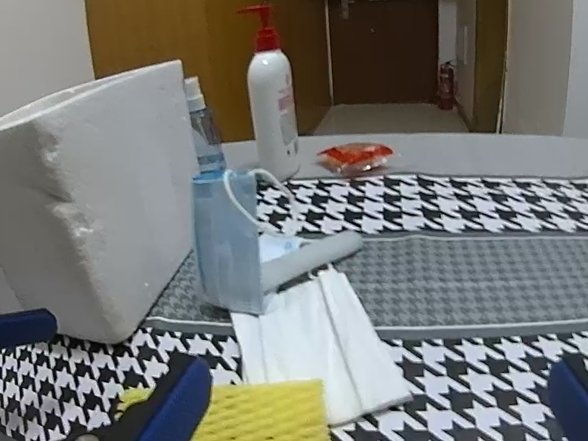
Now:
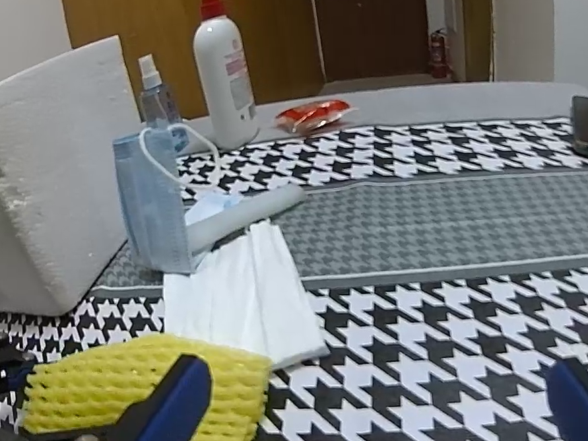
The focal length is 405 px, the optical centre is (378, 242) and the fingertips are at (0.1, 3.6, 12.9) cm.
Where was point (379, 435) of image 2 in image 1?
out of view
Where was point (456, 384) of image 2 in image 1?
[521, 427]
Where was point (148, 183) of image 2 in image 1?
[224, 225]
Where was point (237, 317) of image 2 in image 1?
[318, 362]
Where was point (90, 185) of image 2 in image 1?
[149, 213]
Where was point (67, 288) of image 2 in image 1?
[124, 318]
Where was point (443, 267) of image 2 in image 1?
[500, 323]
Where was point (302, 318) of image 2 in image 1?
[385, 368]
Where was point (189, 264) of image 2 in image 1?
[260, 305]
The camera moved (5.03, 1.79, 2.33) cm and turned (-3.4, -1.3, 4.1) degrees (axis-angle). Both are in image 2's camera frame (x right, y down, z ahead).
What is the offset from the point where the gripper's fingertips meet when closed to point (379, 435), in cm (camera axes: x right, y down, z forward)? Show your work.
In image 1: out of view, so can't triangulate
Estimated depth ≈ 14.6 cm
Right of the camera ≈ 0.0 cm
Down from the camera ≈ 7.6 cm
From the fingertips = (right, down, depth) - fingertips = (0.0, 7.6, 14.6) - (0.1, 3.6, 12.9) = (-0.1, 4.0, 1.7) cm
Between the fingers? no
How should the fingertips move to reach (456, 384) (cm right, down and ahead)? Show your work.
In image 1: (521, 427)
Lens distortion: too large to triangulate
Estimated depth ≈ 16.1 cm
Right of the camera ≈ 3.3 cm
Down from the camera ≈ 6.0 cm
From the fingertips = (right, down, depth) - fingertips = (3.3, 6.0, 16.1) - (0.1, 3.6, 12.9) = (3.2, 2.4, 3.2) cm
Between the fingers? no
